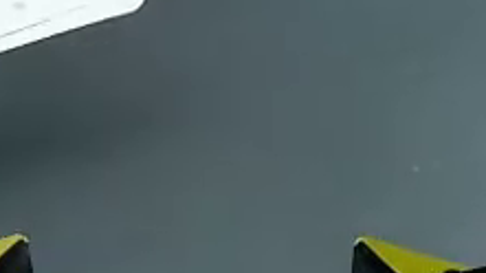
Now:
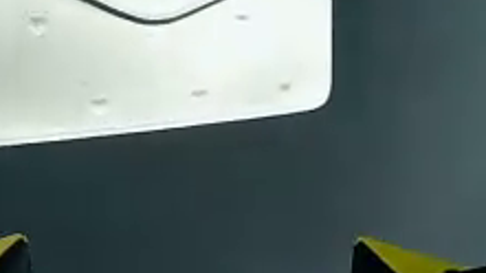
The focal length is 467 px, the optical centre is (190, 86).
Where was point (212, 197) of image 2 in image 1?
[122, 114]
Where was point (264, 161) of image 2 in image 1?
[170, 72]
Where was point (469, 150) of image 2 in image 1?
[474, 27]
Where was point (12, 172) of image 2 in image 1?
out of view
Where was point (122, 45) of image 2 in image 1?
out of view
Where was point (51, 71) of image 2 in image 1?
out of view
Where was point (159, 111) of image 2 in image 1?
out of view
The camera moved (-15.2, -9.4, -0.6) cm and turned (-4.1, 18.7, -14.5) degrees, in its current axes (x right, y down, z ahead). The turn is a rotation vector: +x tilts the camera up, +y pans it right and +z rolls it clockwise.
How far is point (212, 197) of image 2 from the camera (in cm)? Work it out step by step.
In image 1: (122, 114)
Lens distortion: small
Corrected for the turn = (122, 114) rotated by (4.1, -18.7, 14.5) degrees = (-47, 41)
Parallax in x = -47 − 212 = -259 px
Pixels from centre = -47 − 190 = -237 px
Depth = (focal length × move right − pixels from centre × move ahead) / parallax = (467 × (-15.2) − (-237) × (-0.6)) / (-259) = (-7098.4 − 142.2) / (-259) = -7240.6 / (-259) = 28.0 cm
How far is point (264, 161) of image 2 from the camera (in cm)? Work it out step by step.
In image 1: (170, 72)
Lens distortion: small
Corrected for the turn = (170, 72) rotated by (4.1, -18.7, 14.5) degrees = (20, 11)
Parallax in x = 20 − 264 = -244 px
Pixels from centre = 20 − 190 = -170 px
Depth = (focal length × move right − pixels from centre × move ahead) / parallax = (467 × (-15.2) − (-170) × (-0.6)) / (-244) = (-7098.4 − 102) / (-244) = -7200.4 / (-244) = 29.5 cm
